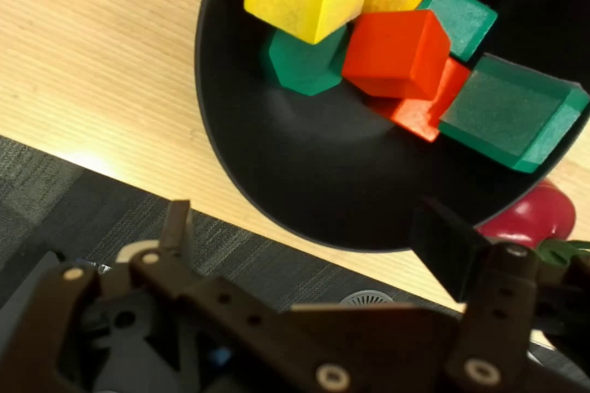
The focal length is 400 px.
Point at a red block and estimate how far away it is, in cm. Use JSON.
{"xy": [399, 42], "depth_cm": 16.8}
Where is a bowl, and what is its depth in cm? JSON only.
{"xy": [331, 170], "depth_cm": 22.7}
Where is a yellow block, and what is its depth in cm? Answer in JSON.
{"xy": [309, 18], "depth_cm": 15.4}
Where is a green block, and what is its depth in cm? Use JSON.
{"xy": [513, 112], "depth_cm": 16.9}
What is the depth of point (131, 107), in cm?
24.0
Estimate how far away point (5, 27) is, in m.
0.228
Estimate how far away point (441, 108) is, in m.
0.194
